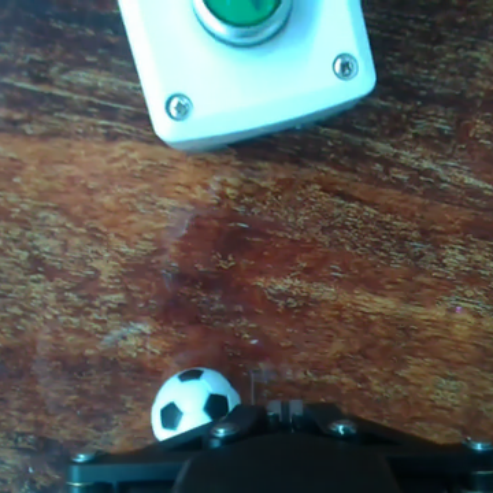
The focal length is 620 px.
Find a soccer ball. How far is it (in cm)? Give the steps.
Position in the image: (196, 399)
Endpoints: (152, 414), (229, 384)
Apparent size = √((229 - 152)² + (414 - 384)²) = 83 px
Real size ≈ 3.2 cm
Depth = focal length × real size / apparent size = 620 × 3.2 / 83 = 23.9 cm
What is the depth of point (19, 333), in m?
0.258
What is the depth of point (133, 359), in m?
0.263
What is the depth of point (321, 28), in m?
0.185
